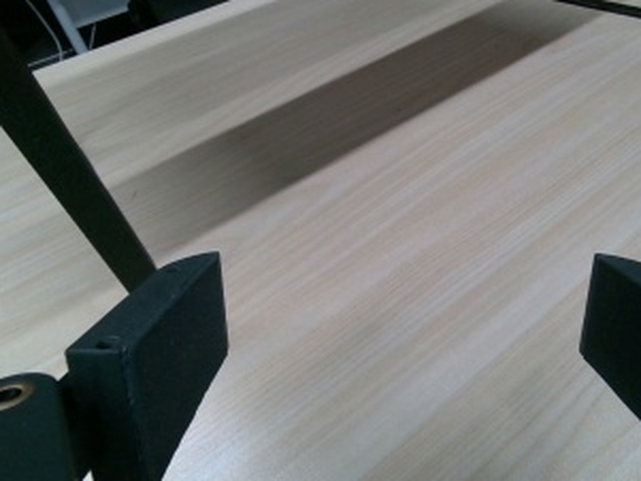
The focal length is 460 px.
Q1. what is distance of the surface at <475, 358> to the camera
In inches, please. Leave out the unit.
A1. 8.9

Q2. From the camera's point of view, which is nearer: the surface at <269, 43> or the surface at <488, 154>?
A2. surface at <488, 154>

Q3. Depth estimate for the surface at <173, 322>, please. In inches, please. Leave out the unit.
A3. 3.2

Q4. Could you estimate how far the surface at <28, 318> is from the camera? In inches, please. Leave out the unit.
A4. 12.1

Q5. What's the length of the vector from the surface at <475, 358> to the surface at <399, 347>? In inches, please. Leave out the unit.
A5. 1.5

